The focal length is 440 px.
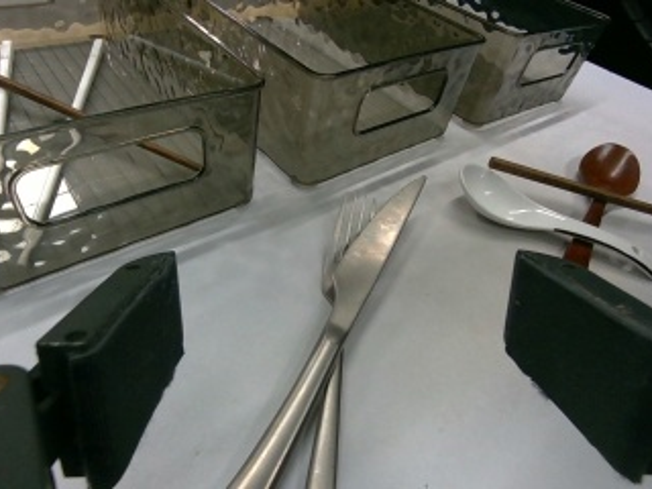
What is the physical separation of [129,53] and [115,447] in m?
0.364

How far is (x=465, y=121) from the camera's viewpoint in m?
0.377

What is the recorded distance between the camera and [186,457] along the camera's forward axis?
0.531 feet

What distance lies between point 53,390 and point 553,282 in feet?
0.275

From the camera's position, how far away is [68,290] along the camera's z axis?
0.202 meters

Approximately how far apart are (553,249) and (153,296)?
268 millimetres

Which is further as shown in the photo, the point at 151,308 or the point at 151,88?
the point at 151,88

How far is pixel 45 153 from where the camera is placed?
6.57 inches

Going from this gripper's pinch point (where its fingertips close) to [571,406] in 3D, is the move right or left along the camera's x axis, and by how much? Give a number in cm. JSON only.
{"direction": "right", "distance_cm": 3.7}

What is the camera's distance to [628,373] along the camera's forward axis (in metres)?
0.067

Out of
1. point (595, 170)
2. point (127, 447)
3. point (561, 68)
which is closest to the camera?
point (127, 447)

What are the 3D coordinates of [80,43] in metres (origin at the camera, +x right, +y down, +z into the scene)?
(-0.213, -0.174, 0.372)

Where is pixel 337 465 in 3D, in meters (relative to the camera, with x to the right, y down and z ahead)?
(0.004, 0.085, 0.170)

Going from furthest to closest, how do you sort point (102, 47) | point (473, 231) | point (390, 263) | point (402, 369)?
point (102, 47), point (473, 231), point (390, 263), point (402, 369)

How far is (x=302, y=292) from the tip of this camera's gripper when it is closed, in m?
0.114

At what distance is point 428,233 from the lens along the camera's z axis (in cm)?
27.4

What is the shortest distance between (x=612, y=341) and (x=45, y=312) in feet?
0.691

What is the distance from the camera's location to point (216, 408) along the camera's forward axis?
177 mm

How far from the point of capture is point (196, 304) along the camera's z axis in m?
0.210

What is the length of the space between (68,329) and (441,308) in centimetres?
19.7

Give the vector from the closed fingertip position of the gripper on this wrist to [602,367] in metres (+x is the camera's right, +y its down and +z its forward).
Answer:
(0.039, 0.012, -0.042)

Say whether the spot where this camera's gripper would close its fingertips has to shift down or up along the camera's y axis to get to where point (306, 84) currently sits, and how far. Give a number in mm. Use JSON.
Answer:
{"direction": "up", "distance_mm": 93}

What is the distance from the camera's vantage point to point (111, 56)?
35.9 cm

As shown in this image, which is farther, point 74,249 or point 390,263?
point 390,263

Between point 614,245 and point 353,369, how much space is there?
0.610ft

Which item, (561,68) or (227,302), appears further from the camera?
(561,68)

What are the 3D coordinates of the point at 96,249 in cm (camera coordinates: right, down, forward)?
(-11.3, 0.3, 21.3)
